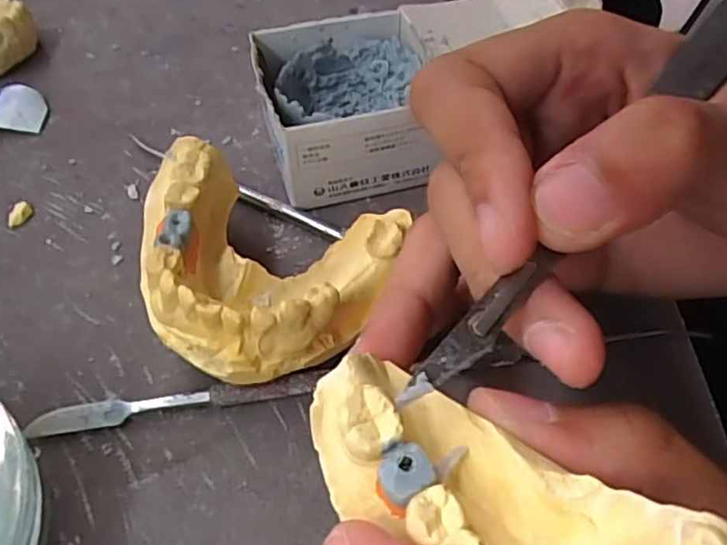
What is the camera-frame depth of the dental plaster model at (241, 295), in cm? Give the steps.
Opposite edges: (145, 195), (386, 280)
True size parallel to the image plane: about 6.7 cm
Size in pixels = sqrt((386 - 145)^2 + (280 - 195)^2) = 256 px
Focal length: about 620 px
Distance = focal length * true size / size in pixels = 620 * 6.7 / 256 = 16.2 cm
